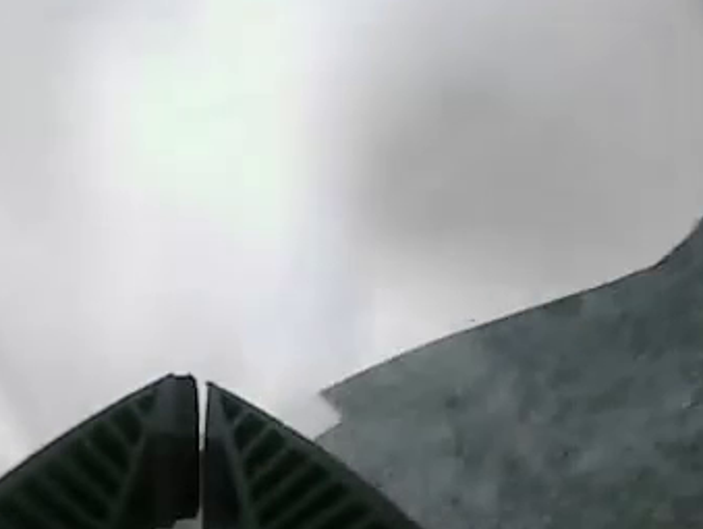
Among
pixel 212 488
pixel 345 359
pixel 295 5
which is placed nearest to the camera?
pixel 212 488

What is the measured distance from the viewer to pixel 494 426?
8.04 inches

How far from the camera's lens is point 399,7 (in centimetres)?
16.6

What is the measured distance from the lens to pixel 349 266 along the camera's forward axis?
0.611 ft

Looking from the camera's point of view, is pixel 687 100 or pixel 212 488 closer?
pixel 212 488

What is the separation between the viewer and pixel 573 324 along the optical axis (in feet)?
0.64

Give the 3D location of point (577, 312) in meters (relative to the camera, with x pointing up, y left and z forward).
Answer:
(-0.010, -0.045, 0.194)

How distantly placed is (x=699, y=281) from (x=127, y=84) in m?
0.12

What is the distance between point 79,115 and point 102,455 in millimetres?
79

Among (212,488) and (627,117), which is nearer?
(212,488)

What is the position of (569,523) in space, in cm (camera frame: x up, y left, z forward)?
(-5.8, -4.8, 21.7)

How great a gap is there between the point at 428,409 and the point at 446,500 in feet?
0.08

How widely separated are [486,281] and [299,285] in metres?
0.04

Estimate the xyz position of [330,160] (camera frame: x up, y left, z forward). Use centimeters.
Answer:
(2.0, 0.4, 17.7)

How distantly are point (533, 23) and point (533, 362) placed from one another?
6.9 centimetres

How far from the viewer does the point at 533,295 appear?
0.19 metres

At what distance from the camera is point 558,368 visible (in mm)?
199

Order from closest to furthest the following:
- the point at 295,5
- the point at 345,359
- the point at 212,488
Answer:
the point at 212,488, the point at 295,5, the point at 345,359

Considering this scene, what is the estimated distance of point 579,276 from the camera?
7.51 inches

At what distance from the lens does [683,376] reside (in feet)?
0.66

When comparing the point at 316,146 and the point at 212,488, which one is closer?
the point at 212,488

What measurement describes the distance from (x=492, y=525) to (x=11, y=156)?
13.2 centimetres

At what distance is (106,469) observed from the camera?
0.11 meters
